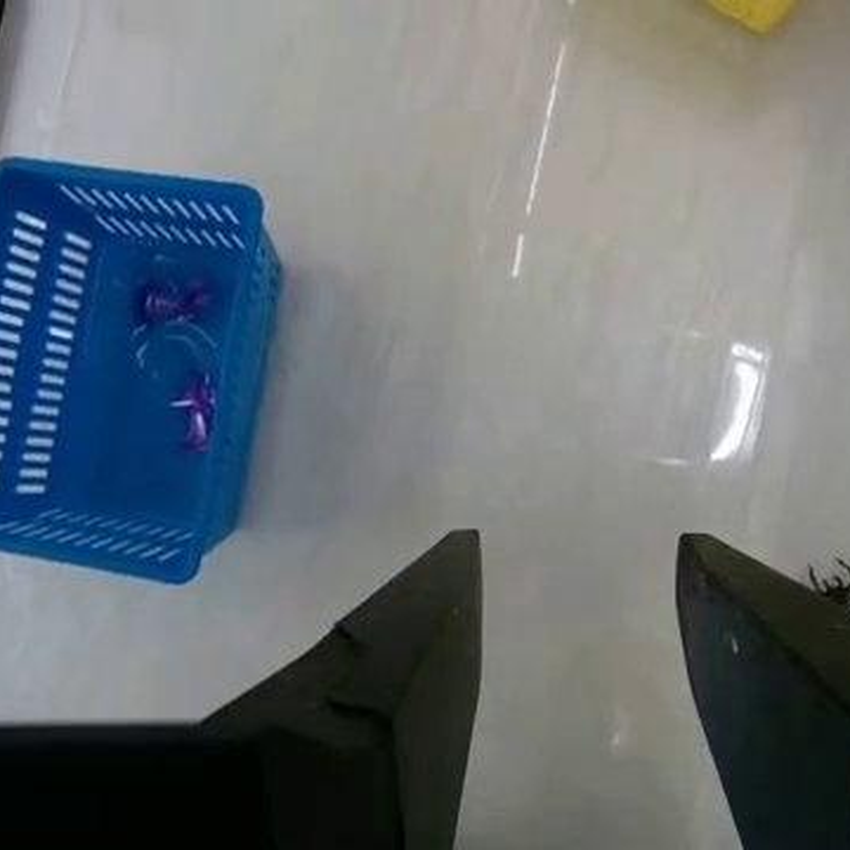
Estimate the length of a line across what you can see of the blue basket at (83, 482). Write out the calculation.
Real size ≈ 15.0 cm
Edges: (72, 561), (144, 176)
Size in pixels = √((144 - 72)² + (561 - 176)²) = 392 px
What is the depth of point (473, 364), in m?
0.33
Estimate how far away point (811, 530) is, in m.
0.32
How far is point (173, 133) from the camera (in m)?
0.35
